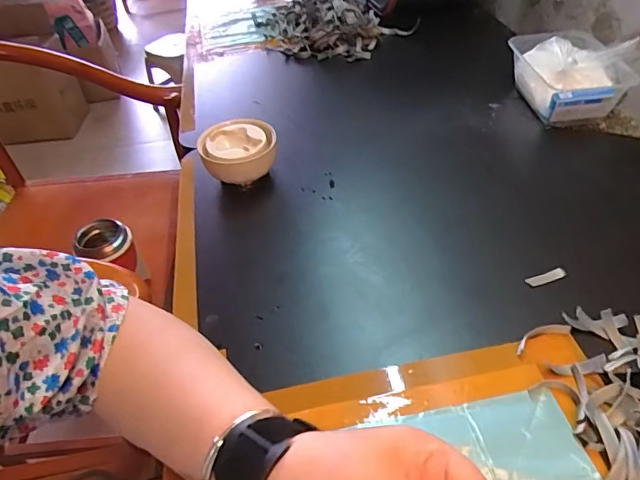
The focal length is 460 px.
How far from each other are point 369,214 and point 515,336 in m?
0.193

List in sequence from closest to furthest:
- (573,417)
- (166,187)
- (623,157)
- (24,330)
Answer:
(24,330) → (573,417) → (623,157) → (166,187)

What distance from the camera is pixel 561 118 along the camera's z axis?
0.595 meters

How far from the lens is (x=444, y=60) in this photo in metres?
0.776

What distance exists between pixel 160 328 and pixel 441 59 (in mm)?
667

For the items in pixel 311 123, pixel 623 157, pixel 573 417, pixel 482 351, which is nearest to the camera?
pixel 573 417

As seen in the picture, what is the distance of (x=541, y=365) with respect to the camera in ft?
1.191

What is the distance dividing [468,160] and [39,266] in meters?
0.473

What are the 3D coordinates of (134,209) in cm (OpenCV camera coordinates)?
(-45.1, -7.4, 111.7)

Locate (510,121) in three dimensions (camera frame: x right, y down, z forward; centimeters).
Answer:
(26.2, -16.3, 63.3)

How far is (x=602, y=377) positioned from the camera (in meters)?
0.351

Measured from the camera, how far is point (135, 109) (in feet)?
6.901

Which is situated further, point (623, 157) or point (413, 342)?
point (623, 157)

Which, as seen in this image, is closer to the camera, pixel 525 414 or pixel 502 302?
pixel 525 414

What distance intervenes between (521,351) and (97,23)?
2570 millimetres

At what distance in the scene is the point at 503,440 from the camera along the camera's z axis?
324 mm

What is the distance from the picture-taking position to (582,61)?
601mm

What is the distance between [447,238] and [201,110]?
456 millimetres

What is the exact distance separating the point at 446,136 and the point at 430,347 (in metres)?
0.341

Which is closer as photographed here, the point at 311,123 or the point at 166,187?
the point at 311,123

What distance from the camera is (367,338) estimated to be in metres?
0.389

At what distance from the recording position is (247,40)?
35.85 inches

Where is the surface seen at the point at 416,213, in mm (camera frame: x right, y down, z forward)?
(105, -29, 499)
